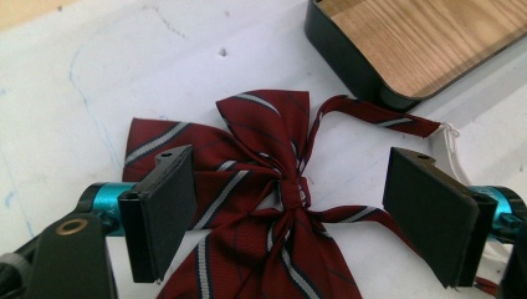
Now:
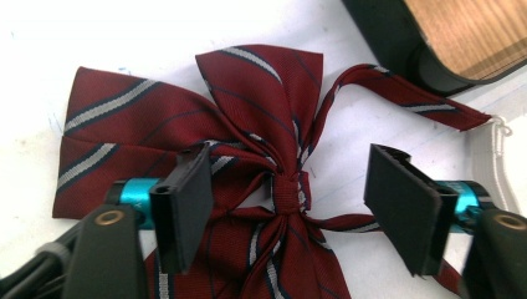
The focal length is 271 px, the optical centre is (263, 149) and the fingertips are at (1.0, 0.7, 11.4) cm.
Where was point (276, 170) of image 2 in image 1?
[281, 177]
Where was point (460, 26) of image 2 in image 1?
[409, 62]
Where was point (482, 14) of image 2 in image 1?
[424, 52]
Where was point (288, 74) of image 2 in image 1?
[284, 108]
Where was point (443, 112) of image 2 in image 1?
[405, 124]
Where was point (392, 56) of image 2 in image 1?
[360, 88]
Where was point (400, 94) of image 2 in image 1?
[370, 114]
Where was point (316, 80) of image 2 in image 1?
[305, 110]
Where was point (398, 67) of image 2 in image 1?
[366, 95]
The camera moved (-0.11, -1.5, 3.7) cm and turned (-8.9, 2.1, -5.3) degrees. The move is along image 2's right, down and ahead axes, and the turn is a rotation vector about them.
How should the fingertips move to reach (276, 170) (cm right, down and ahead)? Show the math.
In image 1: (281, 177)
Lens distortion: small
Without the rotation = (281, 177) rotated by (8.9, -2.1, 5.3) degrees = (270, 136)
Parallax in y = 136 - 170 = -34 px
Pixels from centre = 136 - 149 = -13 px
Depth = (focal length * move down - pixels from centre * move ahead) / parallax = (271 * (-1.5) - (-13) * 3.7) / (-34) = (-406.5 - (-48.1)) / (-34) = -358.4 / (-34) = 10.5 cm
Right of the camera = (x - centre x) * depth / focal length = (276 - 263) * 10.5 / 271 = 0.5 cm
Down from the camera = (y - centre y) * depth / focal length = (170 - 149) * 10.5 / 271 = 0.8 cm
From the fingertips = (right, down, depth) - fingertips = (0.5, 0.8, 10.5) - (1.0, 0.7, 11.4) = (-0.5, 0.1, -0.9) cm
Between the fingers? yes
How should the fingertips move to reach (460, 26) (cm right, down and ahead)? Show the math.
In image 1: (409, 62)
Lens distortion: small
Without the rotation = (409, 62) rotated by (8.9, -2.1, 5.3) degrees = (414, 30)
Parallax in x = 414 - 460 = -46 px
Pixels from centre = 414 - 263 = 151 px
Depth = (focal length * move right - pixels from centre * move ahead) / parallax = (271 * (-0.11) - 151 * 3.7) / (-46) = (-29.81 - 558.7) / (-46) = -588.51 / (-46) = 12.8 cm
Right of the camera = (x - centre x) * depth / focal length = (460 - 263) * 12.8 / 271 = 9.3 cm
Down from the camera = (y - centre y) * depth / focal length = (26 - 149) * 12.8 / 271 = -5.8 cm
From the fingertips = (right, down, depth) - fingertips = (9.3, -5.8, 12.8) - (1.0, 0.7, 11.4) = (8.3, -6.5, 1.4) cm
Between the fingers? no
